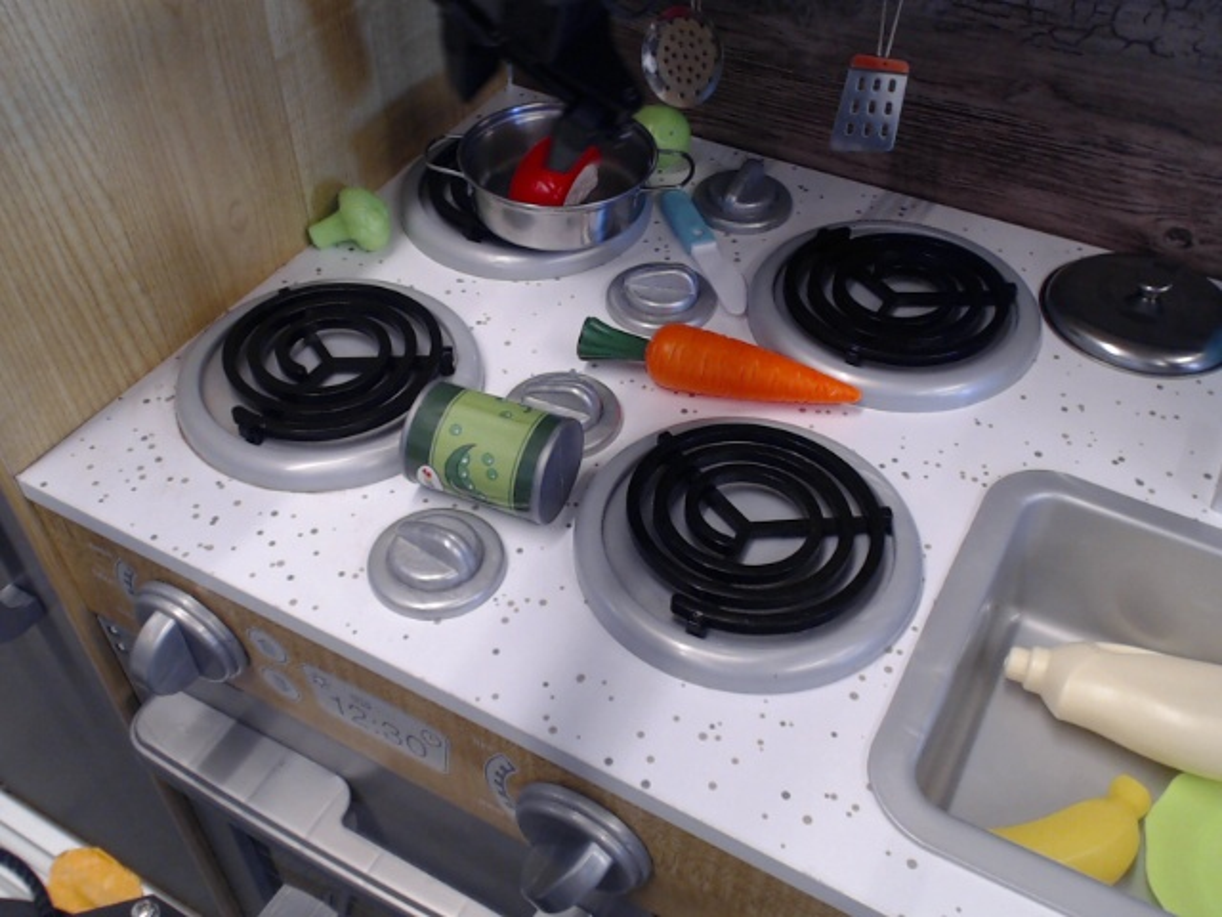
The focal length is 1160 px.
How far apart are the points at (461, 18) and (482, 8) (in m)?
0.01
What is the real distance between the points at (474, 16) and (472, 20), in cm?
0.2
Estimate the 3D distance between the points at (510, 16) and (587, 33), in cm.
3.4
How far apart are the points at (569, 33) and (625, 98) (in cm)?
3.3
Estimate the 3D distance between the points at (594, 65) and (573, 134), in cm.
3.1
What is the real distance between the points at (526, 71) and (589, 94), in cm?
3.4
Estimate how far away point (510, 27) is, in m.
0.47
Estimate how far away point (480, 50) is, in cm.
50.5
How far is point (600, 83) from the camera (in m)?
0.47
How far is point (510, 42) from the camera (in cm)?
48.9
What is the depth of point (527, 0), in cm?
44.7
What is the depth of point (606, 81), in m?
0.47
